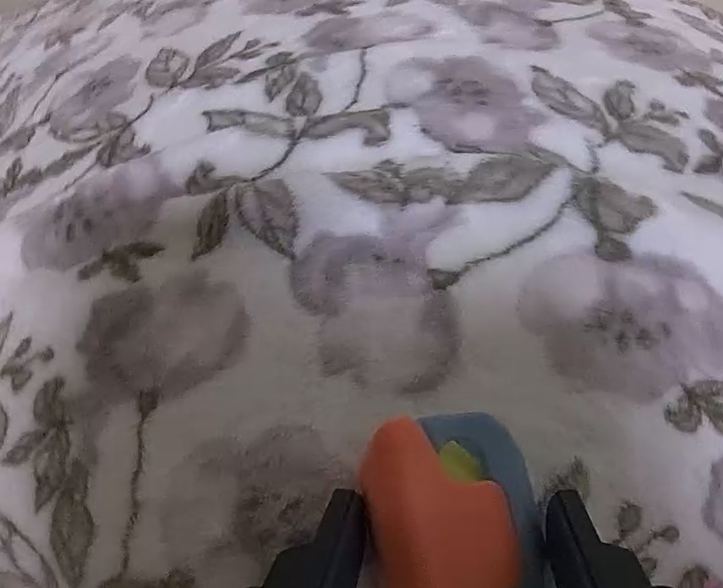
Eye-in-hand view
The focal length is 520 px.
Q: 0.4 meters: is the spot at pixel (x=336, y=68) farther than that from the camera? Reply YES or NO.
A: NO
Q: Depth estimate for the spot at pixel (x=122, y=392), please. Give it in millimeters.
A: 153 millimeters
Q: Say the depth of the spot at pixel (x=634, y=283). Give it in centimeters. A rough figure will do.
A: 16 centimeters
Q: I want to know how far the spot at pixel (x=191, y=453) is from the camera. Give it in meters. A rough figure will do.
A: 0.14 meters
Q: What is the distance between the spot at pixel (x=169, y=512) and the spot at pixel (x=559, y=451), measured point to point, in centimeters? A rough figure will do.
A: 11 centimeters
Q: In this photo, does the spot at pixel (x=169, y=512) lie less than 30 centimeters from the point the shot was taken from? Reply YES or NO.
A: YES
